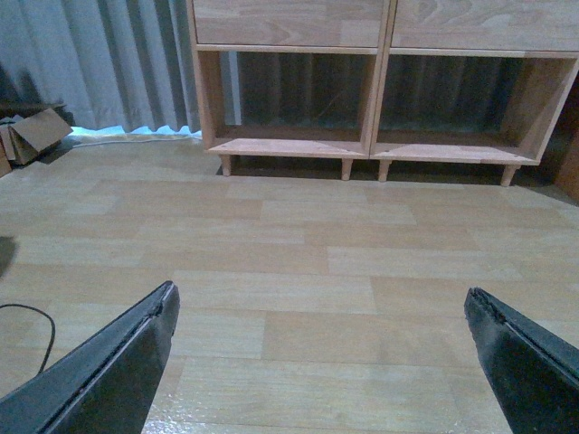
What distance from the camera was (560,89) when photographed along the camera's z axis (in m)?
1.21

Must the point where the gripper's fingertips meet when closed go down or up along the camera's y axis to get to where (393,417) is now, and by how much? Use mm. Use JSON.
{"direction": "down", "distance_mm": 306}

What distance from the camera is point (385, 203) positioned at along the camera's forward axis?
1201 mm

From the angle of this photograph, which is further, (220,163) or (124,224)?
(220,163)

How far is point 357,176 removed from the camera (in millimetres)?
1384

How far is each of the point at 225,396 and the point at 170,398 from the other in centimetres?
9.5

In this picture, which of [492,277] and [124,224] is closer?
[492,277]

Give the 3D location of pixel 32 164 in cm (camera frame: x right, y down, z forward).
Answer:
(-106.4, -23.8, 148.2)

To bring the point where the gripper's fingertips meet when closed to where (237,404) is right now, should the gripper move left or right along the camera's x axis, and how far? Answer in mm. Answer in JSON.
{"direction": "left", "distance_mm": 97}

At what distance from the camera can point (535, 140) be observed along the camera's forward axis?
4.402 feet

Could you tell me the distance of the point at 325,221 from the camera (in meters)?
1.11

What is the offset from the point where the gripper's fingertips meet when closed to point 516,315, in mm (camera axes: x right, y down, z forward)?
(46, 1, -16)

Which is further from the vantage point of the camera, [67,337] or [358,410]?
[67,337]

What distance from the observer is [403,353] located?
0.71m

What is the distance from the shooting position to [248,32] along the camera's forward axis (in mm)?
1096

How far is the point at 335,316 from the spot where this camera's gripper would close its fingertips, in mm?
718

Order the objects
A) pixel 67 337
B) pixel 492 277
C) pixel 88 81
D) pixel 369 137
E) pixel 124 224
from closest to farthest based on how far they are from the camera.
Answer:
pixel 67 337
pixel 492 277
pixel 124 224
pixel 369 137
pixel 88 81

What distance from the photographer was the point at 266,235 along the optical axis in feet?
3.40

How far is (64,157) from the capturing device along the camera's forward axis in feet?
5.06

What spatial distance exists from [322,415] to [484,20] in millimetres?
1155

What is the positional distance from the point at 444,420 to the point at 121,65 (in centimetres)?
180.1

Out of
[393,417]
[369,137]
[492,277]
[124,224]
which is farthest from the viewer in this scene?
[369,137]

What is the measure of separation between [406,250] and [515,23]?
2.483 feet

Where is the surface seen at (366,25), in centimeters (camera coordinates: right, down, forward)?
(23.2, -58.3, 106.7)

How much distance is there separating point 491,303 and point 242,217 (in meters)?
1.05

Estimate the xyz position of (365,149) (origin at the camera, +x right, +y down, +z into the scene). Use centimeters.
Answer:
(28.9, -27.0, 135.4)

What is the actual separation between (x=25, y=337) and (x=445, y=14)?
135.0cm
